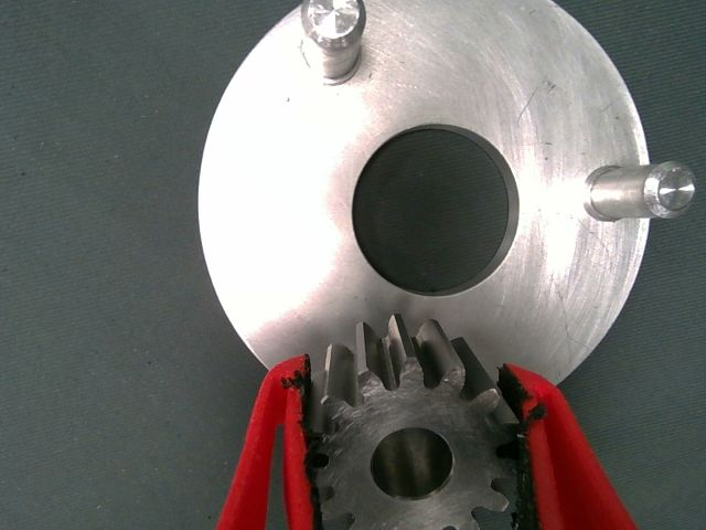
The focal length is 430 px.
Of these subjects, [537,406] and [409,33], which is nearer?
[537,406]

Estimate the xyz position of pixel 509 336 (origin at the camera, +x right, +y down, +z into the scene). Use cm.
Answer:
(4.5, 2.0, 13.1)

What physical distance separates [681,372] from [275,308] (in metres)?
0.140

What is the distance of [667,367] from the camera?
14.6 cm

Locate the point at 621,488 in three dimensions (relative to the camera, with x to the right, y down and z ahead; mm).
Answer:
(93, 78, 150)

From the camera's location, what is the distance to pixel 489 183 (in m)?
0.131

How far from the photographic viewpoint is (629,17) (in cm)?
13.0

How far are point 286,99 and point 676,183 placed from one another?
0.330 feet

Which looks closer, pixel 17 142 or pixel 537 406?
pixel 537 406

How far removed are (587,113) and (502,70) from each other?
0.094 feet

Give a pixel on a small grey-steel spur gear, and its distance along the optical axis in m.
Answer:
(414,424), 0.080 m

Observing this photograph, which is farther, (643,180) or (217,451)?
(217,451)

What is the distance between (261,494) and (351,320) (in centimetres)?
6.4

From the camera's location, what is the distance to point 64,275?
0.404 ft

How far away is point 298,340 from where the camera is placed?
0.413 feet

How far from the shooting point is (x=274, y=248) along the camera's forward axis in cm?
12.2

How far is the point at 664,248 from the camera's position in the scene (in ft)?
0.459

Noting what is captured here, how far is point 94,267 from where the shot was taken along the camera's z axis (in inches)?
4.87
